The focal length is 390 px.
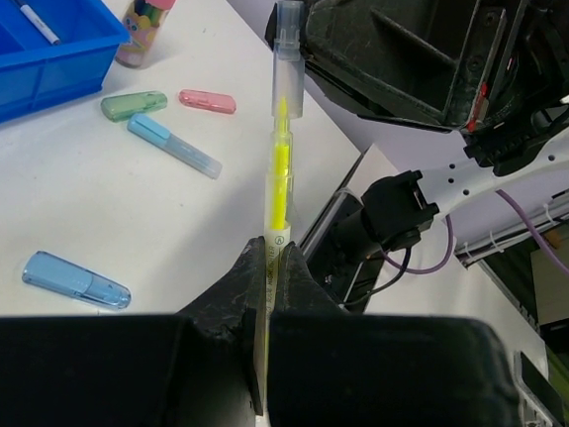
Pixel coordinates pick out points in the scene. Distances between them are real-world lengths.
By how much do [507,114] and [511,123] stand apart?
0.023 m

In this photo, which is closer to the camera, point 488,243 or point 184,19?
point 184,19

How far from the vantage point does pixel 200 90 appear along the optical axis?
0.543 m

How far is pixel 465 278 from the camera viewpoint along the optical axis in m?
0.781

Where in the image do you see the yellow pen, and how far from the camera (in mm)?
[280,165], 128 mm

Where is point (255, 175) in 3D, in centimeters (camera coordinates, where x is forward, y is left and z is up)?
(53.3, 3.9, 5.2)

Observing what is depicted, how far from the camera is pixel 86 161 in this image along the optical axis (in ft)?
1.273

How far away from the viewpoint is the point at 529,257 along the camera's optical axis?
147.59 inches

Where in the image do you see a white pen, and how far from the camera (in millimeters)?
(25, 9), 412 millimeters

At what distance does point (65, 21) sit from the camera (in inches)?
15.94

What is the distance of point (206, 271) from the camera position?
41.6 cm

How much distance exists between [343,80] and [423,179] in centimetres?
36.7

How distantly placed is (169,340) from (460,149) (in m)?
0.766

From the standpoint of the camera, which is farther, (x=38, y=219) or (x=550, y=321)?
(x=550, y=321)

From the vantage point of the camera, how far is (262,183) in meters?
0.535

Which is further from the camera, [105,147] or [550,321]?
[550,321]

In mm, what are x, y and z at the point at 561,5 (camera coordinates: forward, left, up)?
(199, -147, 110)

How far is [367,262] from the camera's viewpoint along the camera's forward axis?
600mm

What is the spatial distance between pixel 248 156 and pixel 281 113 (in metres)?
0.426
